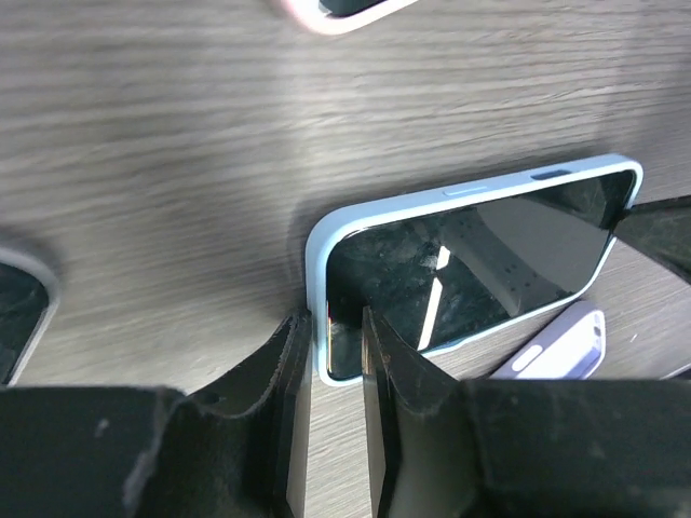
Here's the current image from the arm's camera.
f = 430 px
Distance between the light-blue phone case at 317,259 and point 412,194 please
40 mm
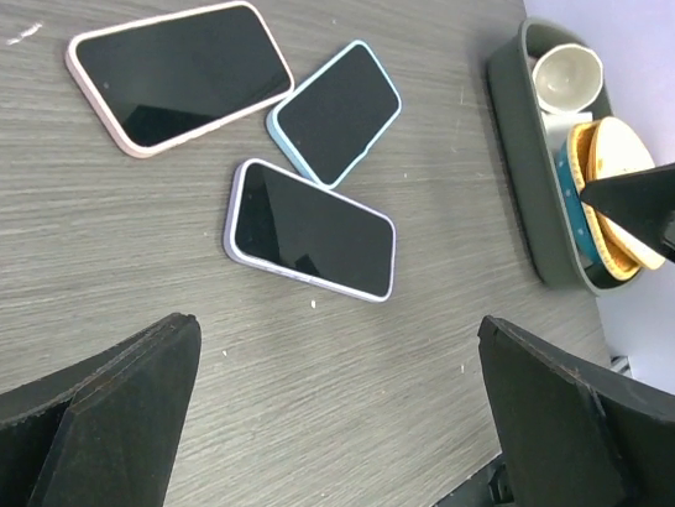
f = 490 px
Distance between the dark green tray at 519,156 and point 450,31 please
168 mm
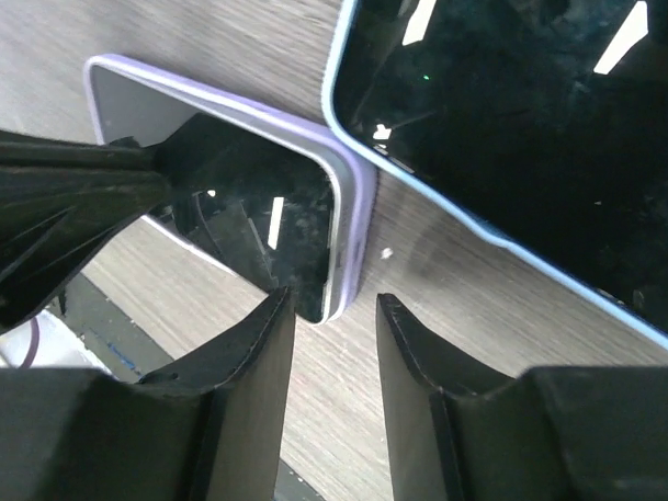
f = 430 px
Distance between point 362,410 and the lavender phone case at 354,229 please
103 mm
